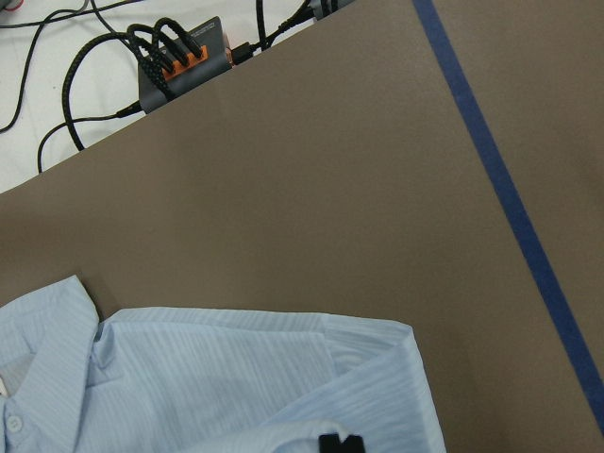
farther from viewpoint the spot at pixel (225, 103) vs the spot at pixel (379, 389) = spot at pixel (225, 103)
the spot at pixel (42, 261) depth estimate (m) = 0.324
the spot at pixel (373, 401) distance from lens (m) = 0.238
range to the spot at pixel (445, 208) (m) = 0.243
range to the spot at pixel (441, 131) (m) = 0.247
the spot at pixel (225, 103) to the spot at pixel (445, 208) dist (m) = 0.157
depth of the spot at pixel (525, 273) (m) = 0.228
